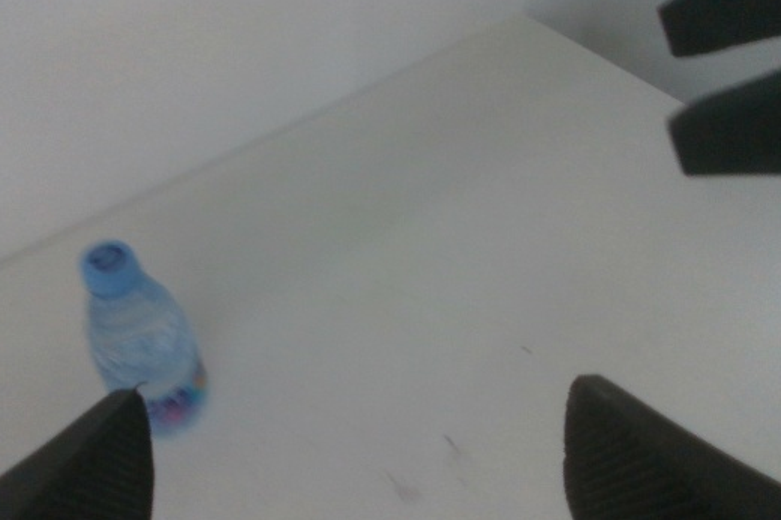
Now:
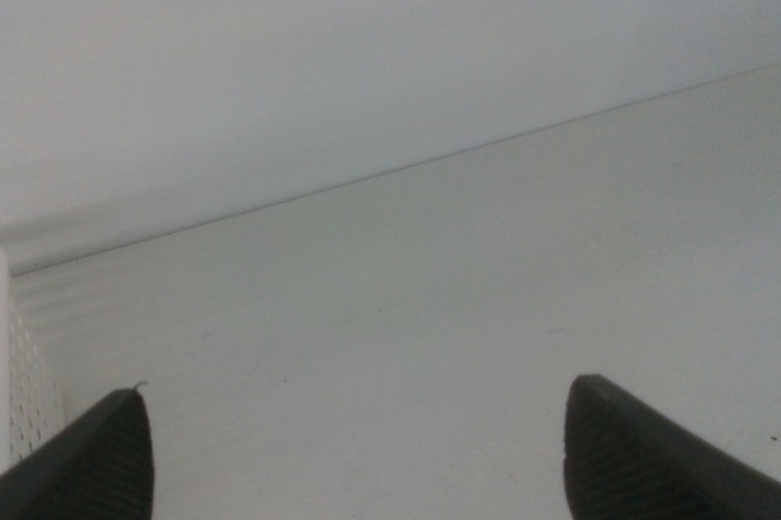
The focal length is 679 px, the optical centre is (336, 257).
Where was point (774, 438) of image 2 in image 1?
[517, 342]
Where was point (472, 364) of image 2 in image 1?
[256, 342]
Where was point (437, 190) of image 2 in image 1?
[206, 189]
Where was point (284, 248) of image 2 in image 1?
[59, 275]
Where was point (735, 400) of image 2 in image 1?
[482, 318]
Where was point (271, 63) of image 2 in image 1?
out of view
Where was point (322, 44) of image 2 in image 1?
[42, 68]
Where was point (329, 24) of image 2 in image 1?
[44, 48]
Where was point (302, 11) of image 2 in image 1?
[10, 39]
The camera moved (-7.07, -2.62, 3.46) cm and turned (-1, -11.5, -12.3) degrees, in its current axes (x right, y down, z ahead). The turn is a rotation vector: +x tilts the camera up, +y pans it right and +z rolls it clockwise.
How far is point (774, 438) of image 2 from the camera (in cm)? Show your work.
In image 1: (517, 342)
Lens distortion: small
Corrected for the turn = (517, 342) rotated by (1, 11.5, 12.3) degrees = (648, 391)
Disparity in x = 648 − 774 = -126 px
Pixels from centre = 648 − 336 = 312 px
Depth = (focal length × move right − pixels from centre × move ahead) / disparity = (679 × (-7.07) − 312 × 3.46) / (-126) = (-4800.53 − 1079.52) / (-126) = -5880.05 / (-126) = 46.7 cm
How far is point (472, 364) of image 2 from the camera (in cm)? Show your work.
In image 1: (256, 342)
Lens distortion: small
Corrected for the turn = (256, 342) rotated by (1, 11.5, 12.3) degrees = (377, 325)
Disparity in x = 377 − 472 = -95 px
Pixels from centre = 377 − 336 = 41 px
Depth = (focal length × move right − pixels from centre × move ahead) / disparity = (679 × (-7.07) − 41 × 3.46) / (-95) = (-4800.53 − 141.86) / (-95) = -4942.39 / (-95) = 52.0 cm
